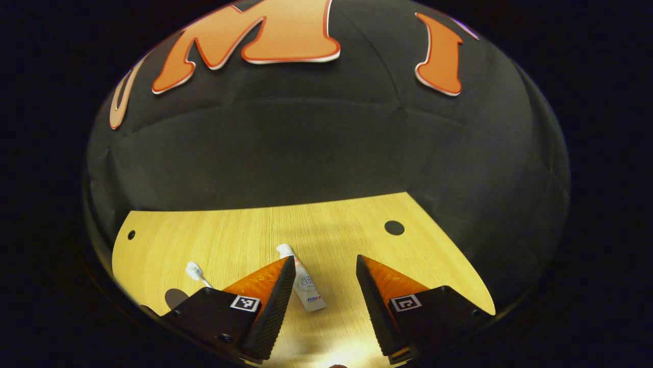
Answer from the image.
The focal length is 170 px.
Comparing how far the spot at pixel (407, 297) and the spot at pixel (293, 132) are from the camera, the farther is the spot at pixel (293, 132).
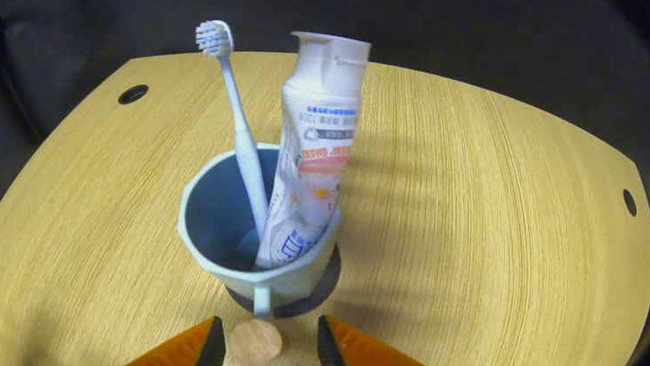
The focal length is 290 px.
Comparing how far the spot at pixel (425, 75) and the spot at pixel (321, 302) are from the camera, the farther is the spot at pixel (425, 75).
